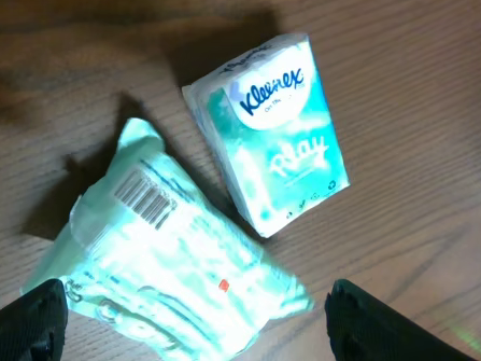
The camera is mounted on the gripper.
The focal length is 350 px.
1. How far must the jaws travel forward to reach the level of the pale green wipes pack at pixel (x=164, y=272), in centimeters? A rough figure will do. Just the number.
4
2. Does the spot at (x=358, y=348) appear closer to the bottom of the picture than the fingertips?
yes
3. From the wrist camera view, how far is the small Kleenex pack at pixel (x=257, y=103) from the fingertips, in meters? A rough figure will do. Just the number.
0.08
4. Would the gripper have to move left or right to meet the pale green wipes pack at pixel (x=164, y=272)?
left
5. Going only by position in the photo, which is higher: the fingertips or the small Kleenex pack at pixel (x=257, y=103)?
the small Kleenex pack at pixel (x=257, y=103)
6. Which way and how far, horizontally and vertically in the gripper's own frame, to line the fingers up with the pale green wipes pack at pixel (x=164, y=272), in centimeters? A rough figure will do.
left by 1, down by 2
